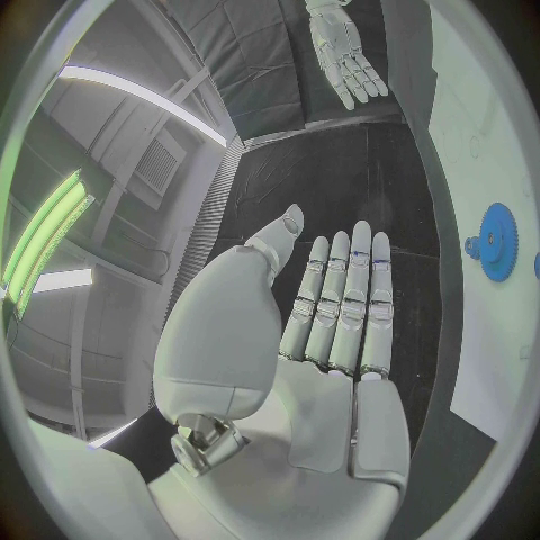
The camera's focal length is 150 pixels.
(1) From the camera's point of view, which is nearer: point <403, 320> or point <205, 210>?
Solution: Point <403, 320>
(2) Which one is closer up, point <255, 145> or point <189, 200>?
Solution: Point <255, 145>
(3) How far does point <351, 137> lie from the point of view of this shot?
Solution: 80 cm
